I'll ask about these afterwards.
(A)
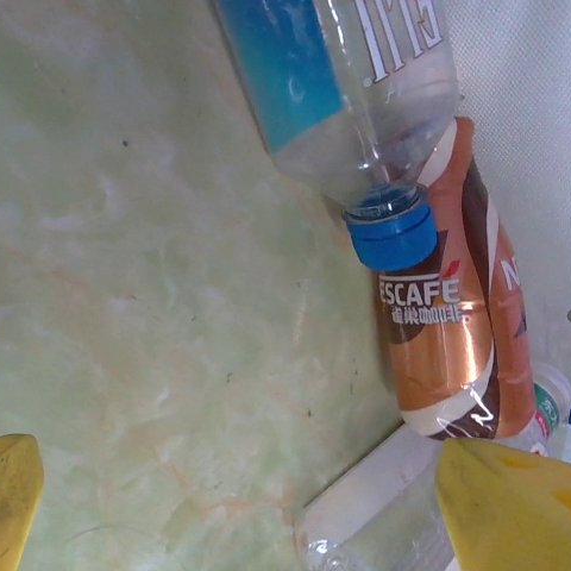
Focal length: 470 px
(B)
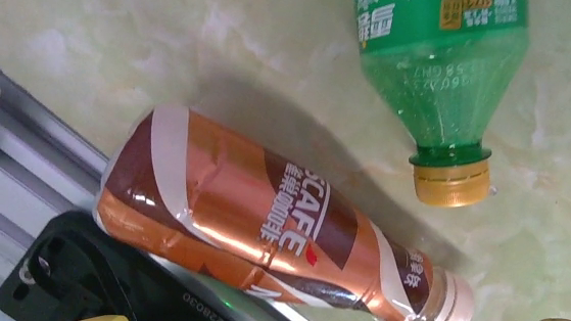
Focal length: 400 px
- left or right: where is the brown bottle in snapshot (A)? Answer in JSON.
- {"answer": "right"}
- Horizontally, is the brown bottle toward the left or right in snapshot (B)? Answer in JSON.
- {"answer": "left"}
